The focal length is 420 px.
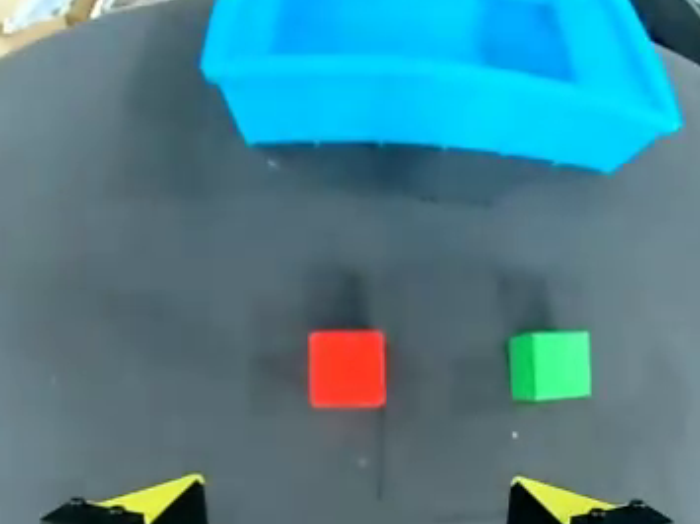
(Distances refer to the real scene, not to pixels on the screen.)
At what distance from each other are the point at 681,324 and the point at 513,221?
134mm

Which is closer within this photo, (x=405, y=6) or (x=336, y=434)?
(x=336, y=434)

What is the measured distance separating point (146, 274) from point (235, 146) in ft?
0.276

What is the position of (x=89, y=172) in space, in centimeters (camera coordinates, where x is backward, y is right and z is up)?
(-21.6, -15.8, 6.1)

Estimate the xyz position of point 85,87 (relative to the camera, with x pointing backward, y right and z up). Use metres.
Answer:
(-0.235, -0.185, 0.133)

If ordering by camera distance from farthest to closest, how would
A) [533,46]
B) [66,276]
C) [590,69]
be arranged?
[533,46]
[590,69]
[66,276]

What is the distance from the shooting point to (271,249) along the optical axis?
0.205 meters

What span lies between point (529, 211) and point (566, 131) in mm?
51

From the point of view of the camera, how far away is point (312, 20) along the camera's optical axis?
245mm

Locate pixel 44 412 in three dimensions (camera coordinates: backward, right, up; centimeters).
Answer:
(-17.8, -17.5, -7.7)

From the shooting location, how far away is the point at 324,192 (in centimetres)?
21.4

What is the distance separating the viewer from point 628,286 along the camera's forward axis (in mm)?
205

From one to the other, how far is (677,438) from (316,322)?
233 millimetres

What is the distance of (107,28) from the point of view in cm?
25.3

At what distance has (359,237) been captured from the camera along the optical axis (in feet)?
0.681

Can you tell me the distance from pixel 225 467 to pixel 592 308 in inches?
8.29

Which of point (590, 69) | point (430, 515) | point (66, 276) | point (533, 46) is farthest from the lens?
point (533, 46)

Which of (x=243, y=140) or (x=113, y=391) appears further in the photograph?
(x=243, y=140)

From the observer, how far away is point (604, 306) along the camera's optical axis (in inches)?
7.95

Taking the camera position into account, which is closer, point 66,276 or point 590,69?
point 66,276

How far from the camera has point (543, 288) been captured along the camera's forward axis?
0.668 feet

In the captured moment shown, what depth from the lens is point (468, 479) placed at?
0.178 metres

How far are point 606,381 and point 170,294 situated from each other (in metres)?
0.237
